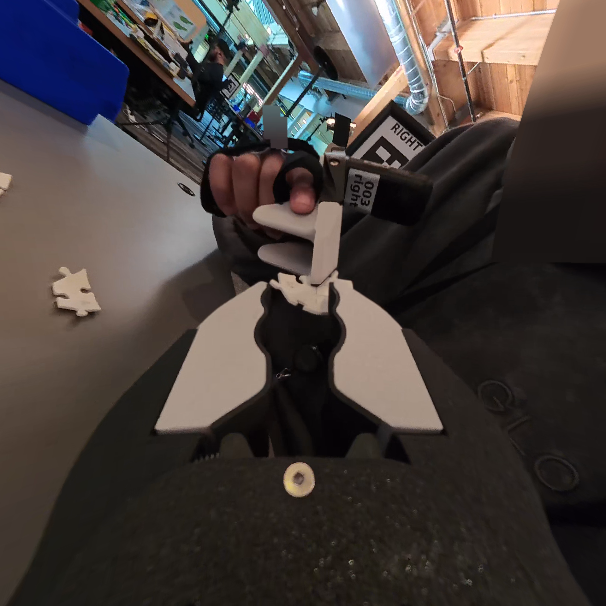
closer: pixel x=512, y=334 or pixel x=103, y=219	Pixel x=512, y=334
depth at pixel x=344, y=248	0.347m
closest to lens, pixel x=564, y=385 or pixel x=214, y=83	Pixel x=564, y=385
